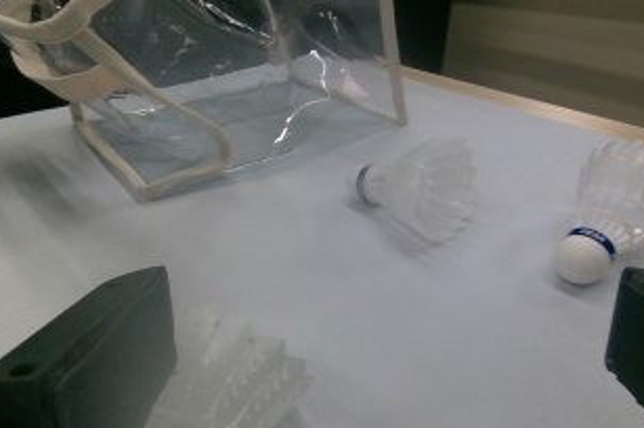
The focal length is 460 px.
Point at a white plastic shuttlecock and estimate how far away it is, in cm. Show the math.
Location: (640, 196)
Endpoints: (587, 164), (641, 244)
Apparent size = sqrt((641 - 587)^2 + (244 - 164)^2) = 97 px
True size: about 5.3 cm
Distance from the camera = focal length * true size / apparent size = 460 * 5.3 / 97 = 25.1 cm
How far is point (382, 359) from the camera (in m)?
0.199
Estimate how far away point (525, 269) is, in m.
0.248
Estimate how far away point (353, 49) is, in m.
0.379
